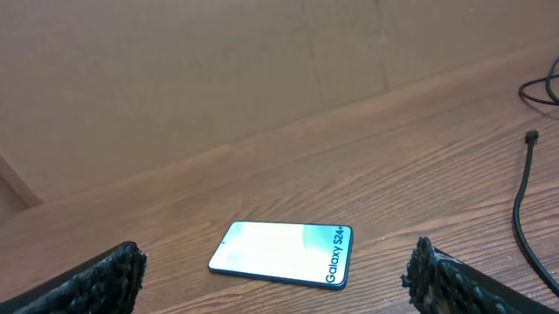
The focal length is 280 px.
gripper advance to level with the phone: 162 millimetres
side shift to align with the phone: right: 1 millimetre
